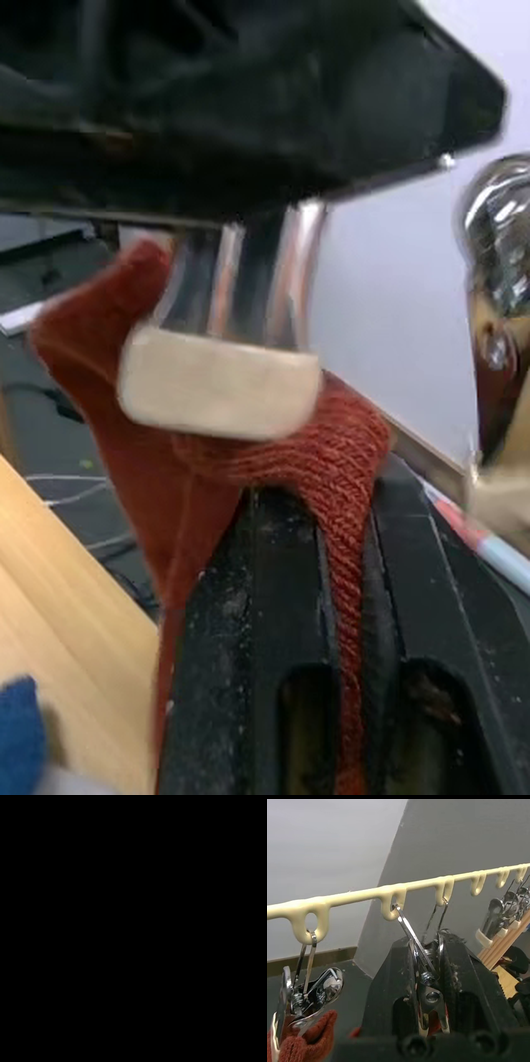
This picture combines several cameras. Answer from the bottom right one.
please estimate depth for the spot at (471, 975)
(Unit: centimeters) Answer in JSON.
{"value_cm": 7.0}
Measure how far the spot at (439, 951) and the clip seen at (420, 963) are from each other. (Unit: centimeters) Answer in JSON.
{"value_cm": 1.0}
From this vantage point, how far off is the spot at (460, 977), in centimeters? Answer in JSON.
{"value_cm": 7.0}
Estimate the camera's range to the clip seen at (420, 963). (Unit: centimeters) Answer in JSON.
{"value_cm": 9.2}
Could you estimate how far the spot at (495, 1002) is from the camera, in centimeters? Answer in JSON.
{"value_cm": 6.2}
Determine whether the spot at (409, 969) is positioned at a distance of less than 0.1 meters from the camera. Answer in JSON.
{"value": true}
